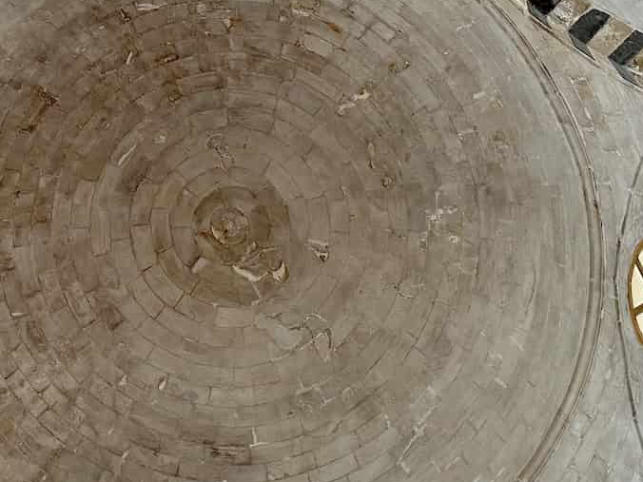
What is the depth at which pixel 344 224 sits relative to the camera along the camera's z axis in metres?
16.9

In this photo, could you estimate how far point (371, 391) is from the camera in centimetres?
1607

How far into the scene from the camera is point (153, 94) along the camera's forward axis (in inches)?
645

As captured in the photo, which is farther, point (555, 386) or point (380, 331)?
point (380, 331)

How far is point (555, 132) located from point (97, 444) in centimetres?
836

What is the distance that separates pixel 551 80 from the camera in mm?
13025

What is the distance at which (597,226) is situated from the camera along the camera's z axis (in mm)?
13079

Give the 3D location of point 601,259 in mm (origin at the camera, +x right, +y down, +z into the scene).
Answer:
(3473, 255, 13043)

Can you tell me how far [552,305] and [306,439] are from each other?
4524 millimetres

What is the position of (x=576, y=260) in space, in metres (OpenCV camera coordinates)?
(3.29, 0.28, 13.51)

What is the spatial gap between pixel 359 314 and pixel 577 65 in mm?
5932

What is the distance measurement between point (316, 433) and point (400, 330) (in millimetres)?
2167

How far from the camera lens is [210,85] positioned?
16.6m

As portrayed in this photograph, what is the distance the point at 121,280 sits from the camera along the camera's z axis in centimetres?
1645

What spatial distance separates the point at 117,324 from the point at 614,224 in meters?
8.02

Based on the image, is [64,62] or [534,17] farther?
[64,62]

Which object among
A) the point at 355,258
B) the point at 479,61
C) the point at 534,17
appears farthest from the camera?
the point at 355,258

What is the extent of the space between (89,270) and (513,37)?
7.63 m

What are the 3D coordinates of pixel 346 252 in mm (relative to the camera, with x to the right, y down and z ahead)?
(390, 207, 16827)

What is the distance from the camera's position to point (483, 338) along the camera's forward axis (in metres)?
15.2

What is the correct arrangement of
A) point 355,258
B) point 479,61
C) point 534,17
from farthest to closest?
point 355,258
point 479,61
point 534,17

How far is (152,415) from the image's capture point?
16.0m
